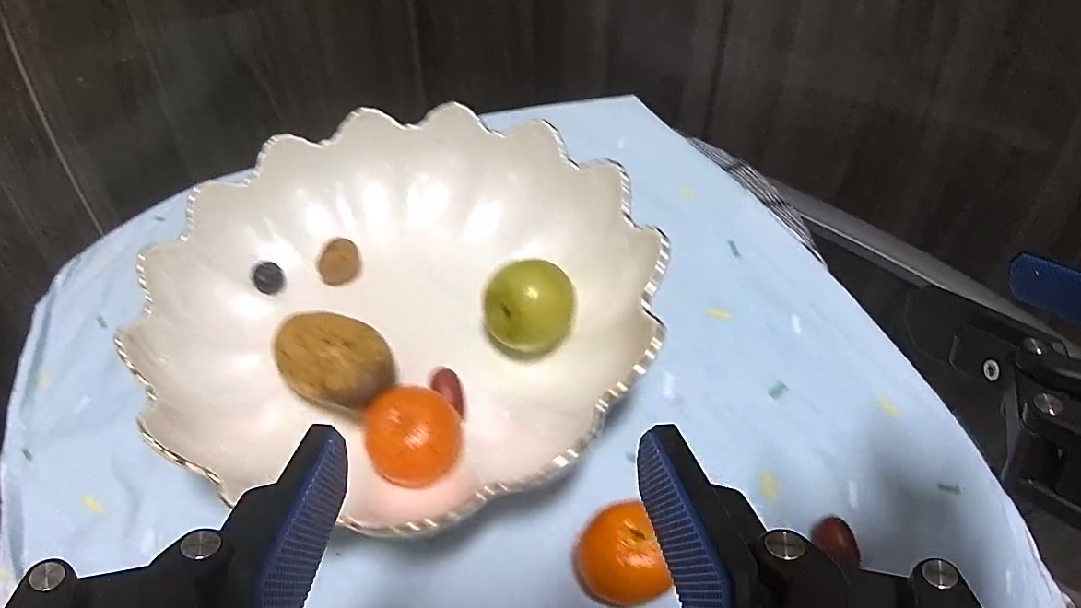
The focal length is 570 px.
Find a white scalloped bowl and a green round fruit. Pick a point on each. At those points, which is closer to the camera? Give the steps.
White scalloped bowl: at (440, 201), depth: about 37.1 cm
Green round fruit: at (532, 297), depth: about 27.7 cm
Depths: 27.7 < 37.1
Closer: green round fruit
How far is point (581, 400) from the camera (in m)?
0.255
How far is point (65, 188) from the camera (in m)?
0.394
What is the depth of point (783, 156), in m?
0.454
